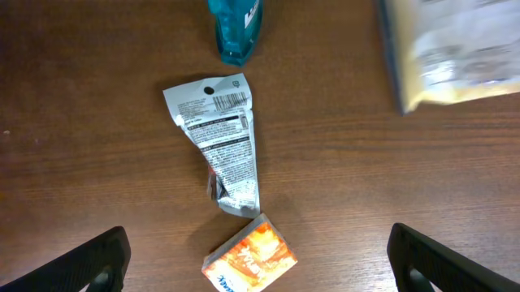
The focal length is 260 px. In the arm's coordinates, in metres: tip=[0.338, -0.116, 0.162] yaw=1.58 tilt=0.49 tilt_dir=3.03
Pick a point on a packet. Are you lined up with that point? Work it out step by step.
Packet: at (210, 102)
Where the gripper would land: (249, 187)
Offset right in the picture: about -0.036 m
Offset up in the picture: about 0.077 m
Picture right, in the arm's axes = (cos(yaw), sin(yaw)) = (cos(1.58), sin(1.58)) = (-0.009, 1.000)
Picture up, in the arm's axes = (-sin(yaw), cos(yaw)) = (-1.000, -0.009)
Move = offset right * picture right + offset up * picture up = -0.036 * (-0.009, 1.000) + 0.077 * (-1.000, -0.009) = (-0.077, -0.037) m
New position = tip + move = (0.338, -0.116) + (-0.077, -0.037) = (0.261, -0.153) m
Length of the move = sqrt((-0.077)^2 + (-0.037)^2) = 0.085 m
Lined up (within 0.02 m)? 0.085 >= 0.02, so no
